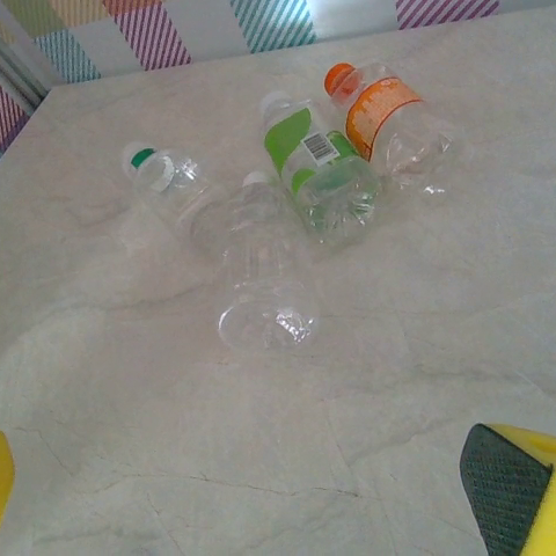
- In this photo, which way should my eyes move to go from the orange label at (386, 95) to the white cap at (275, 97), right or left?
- left
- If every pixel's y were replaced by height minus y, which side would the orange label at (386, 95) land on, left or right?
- right
